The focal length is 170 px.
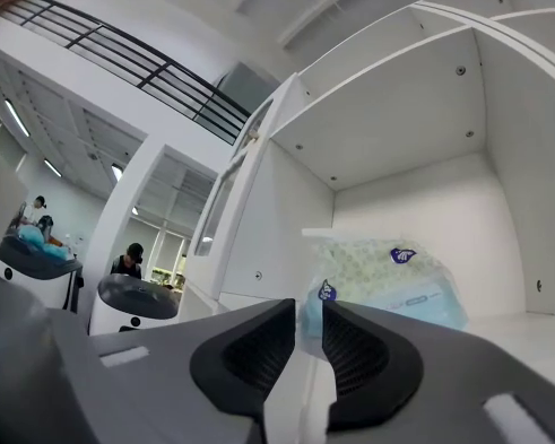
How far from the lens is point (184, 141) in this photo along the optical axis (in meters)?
1.729

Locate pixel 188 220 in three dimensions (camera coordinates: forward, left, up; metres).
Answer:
(4.444, 2.383, 0.012)

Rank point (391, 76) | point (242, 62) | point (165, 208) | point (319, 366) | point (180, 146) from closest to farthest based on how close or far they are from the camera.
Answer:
1. point (391, 76)
2. point (319, 366)
3. point (180, 146)
4. point (242, 62)
5. point (165, 208)

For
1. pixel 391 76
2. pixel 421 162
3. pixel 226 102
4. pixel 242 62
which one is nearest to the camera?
pixel 391 76

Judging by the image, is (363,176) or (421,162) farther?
(363,176)

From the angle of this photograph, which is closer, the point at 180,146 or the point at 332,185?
the point at 332,185

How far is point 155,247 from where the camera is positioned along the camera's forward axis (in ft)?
17.512

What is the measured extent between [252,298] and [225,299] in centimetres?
4.6

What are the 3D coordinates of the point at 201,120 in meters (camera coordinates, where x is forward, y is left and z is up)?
(2.157, 1.120, 1.404)

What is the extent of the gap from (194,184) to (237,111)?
135.2 centimetres

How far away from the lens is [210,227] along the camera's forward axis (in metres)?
0.401

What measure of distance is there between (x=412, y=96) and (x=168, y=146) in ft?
6.891

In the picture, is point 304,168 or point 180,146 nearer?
point 304,168

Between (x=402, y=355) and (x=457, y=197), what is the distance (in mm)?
341

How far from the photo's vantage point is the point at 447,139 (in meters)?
0.197

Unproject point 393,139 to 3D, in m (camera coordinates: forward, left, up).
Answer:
(0.250, -0.213, 0.155)

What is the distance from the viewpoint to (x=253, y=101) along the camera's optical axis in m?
2.999

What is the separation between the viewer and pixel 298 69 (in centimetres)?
290.2

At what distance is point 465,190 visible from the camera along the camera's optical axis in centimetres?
19.4

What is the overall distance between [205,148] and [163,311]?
1680 mm

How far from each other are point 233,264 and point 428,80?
0.403 m

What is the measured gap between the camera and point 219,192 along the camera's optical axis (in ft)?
1.549

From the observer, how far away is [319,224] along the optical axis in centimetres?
40.1
